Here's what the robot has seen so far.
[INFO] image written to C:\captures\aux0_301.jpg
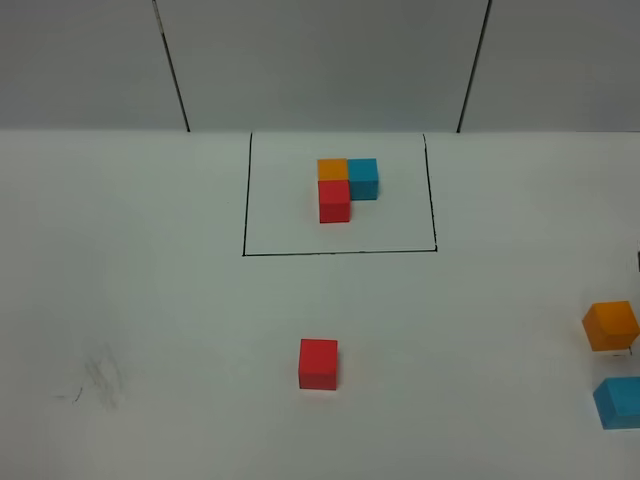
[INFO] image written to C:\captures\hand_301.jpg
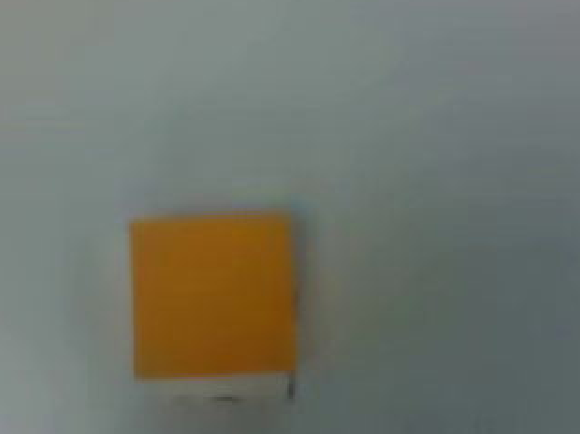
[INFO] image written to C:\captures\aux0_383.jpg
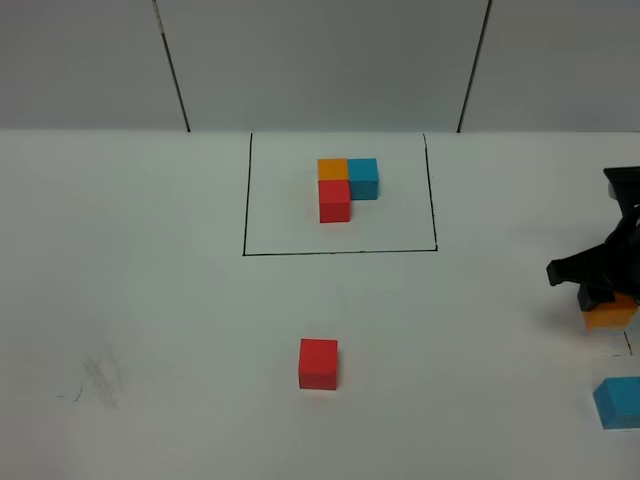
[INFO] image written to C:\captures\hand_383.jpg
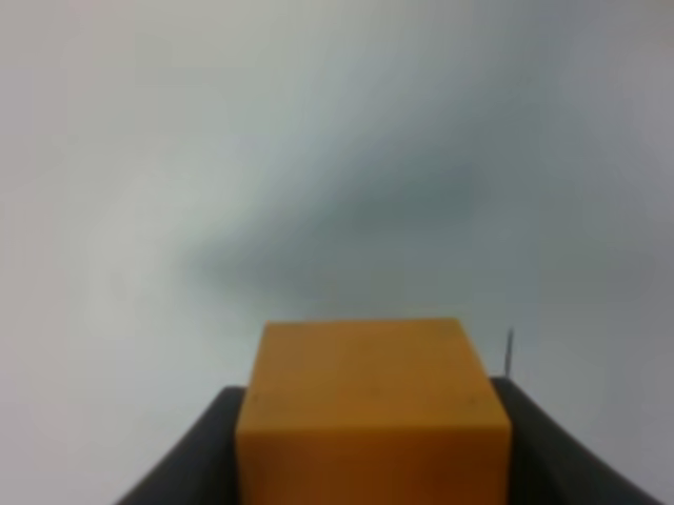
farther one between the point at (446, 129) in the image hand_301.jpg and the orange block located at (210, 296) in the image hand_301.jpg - The point at (446, 129) in the image hand_301.jpg.
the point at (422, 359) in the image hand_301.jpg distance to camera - 31.9cm.
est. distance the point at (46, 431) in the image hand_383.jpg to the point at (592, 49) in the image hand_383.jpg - 17.7cm.
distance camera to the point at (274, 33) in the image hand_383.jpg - 15.6cm.
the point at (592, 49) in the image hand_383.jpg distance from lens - 15.9cm.
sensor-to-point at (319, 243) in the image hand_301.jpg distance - 32.2cm.
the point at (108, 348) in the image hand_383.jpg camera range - 17.7cm.
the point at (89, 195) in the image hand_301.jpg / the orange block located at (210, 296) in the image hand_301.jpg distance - 6.2cm.
